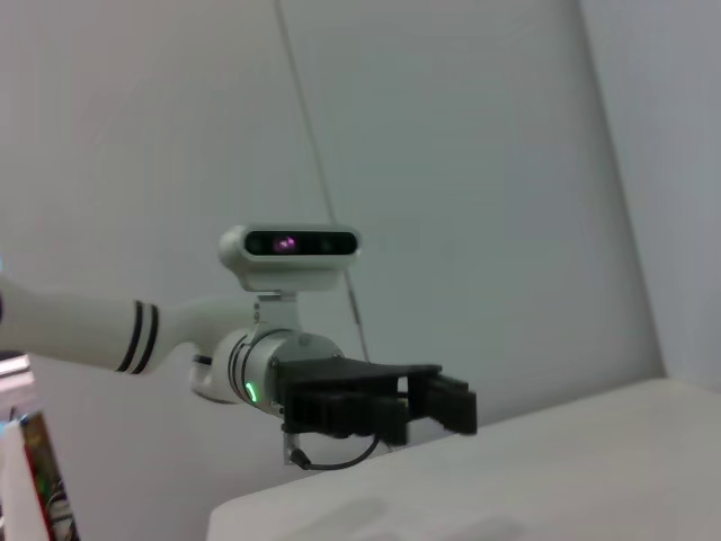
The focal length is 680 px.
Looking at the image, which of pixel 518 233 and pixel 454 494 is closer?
pixel 454 494

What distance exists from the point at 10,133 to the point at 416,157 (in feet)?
1.505

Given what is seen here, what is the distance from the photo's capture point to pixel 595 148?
0.851m

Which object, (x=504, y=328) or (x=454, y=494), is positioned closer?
(x=454, y=494)

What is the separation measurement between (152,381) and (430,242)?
0.368m

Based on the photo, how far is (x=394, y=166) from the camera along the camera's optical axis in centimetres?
81.9

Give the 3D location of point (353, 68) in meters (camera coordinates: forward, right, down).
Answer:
(0.805, -0.018, -0.240)

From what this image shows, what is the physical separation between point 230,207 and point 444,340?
0.305 metres

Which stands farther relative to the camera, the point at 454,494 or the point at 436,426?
the point at 436,426

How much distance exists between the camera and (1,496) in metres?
2.037

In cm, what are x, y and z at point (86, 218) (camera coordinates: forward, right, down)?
(77.9, -31.9, -6.1)

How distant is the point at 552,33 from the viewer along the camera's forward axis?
32.89 inches

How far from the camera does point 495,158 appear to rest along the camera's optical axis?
0.835 m

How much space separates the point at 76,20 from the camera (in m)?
0.767

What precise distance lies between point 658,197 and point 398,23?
14.25 inches

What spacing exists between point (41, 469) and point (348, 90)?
5.803ft

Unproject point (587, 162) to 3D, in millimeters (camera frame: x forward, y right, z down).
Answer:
(851, 272, -136)

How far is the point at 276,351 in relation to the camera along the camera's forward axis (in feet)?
1.624

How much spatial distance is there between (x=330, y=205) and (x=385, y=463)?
0.312m

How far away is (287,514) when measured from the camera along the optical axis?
0.721 m

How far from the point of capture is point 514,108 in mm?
834
